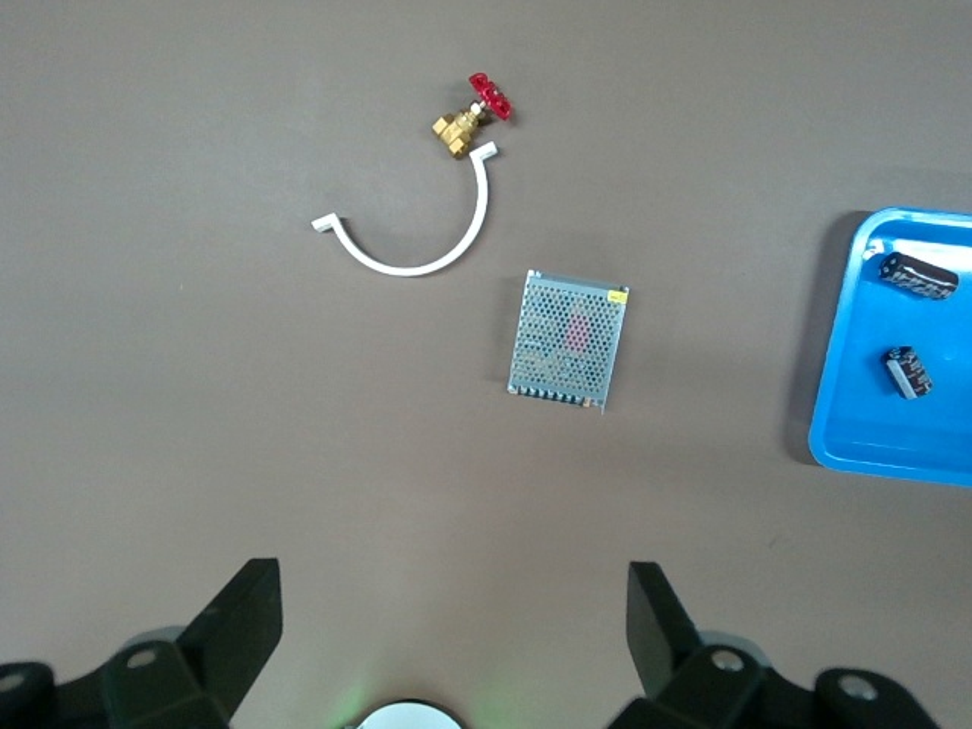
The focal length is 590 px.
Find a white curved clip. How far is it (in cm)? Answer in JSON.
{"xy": [325, 224], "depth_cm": 58.7}
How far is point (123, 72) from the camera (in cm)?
59.2
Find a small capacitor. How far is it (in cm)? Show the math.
Location: (902, 363)
Edge pixels: (894, 348), (921, 395)
Size in pixels = √((921 - 894)² + (395 - 348)²) = 54 px
True size ≈ 5.5 cm
Depth = focal length × true size / size in pixels = 590 × 5.5 / 54 = 60.1 cm
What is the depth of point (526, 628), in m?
0.683
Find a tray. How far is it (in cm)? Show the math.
Location: (872, 432)
Edge pixels: (890, 208), (890, 476)
Size in pixels = 476 - 208 = 268 px
True size ≈ 26.6 cm
Depth = focal length × true size / size in pixels = 590 × 26.6 / 268 = 58.6 cm
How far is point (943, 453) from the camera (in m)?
0.617
